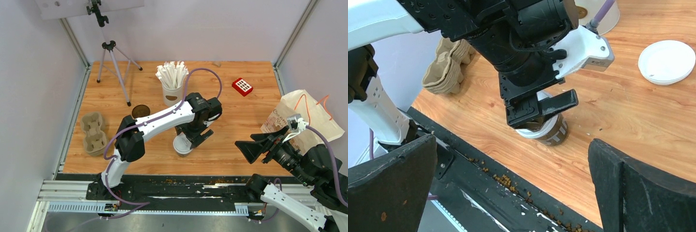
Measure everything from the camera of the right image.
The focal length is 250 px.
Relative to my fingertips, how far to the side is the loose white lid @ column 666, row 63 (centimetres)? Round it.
Right: 27 centimetres
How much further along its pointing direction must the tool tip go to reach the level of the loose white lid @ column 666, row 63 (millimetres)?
279 millimetres
